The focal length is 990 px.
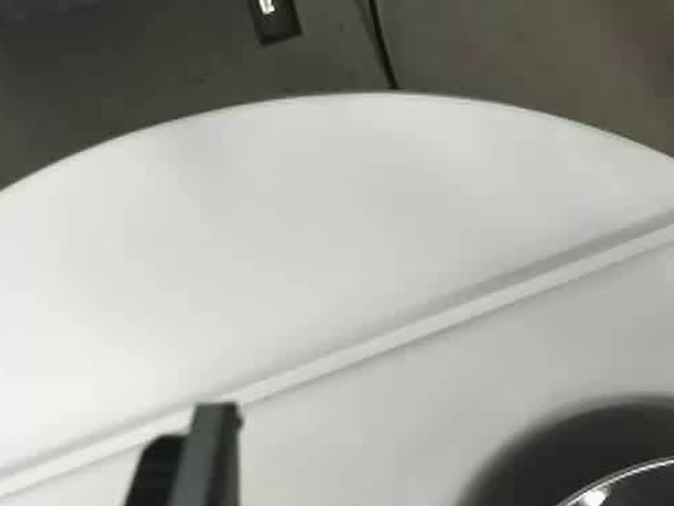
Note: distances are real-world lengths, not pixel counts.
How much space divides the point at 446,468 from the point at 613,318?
14.5 cm

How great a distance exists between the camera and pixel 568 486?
59.0 cm

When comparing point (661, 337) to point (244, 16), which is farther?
point (244, 16)

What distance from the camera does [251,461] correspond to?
0.637 meters

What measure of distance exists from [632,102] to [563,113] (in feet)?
0.322

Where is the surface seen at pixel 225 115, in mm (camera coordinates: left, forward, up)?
(65, 590, 80)

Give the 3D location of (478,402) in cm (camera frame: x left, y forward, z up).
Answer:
(-9.1, 64.0, -9.7)

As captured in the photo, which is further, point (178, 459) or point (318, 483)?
point (318, 483)

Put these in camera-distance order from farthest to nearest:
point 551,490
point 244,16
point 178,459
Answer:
point 244,16 > point 551,490 > point 178,459

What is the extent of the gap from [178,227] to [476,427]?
231 millimetres

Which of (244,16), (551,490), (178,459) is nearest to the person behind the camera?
(178,459)

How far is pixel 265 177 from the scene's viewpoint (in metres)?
0.600

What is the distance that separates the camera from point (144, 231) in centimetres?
60.1

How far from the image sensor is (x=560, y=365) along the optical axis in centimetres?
63.8

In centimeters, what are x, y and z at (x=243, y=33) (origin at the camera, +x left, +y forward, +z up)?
(12.7, 137.2, 29.6)

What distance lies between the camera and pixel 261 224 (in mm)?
606

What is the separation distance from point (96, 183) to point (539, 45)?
0.940 meters

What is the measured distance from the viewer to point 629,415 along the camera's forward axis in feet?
2.100

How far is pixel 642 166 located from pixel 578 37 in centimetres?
83.4

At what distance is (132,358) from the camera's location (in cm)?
61.9

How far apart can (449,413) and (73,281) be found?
251mm

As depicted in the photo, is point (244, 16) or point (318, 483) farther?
point (244, 16)

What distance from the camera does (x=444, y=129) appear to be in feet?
1.973
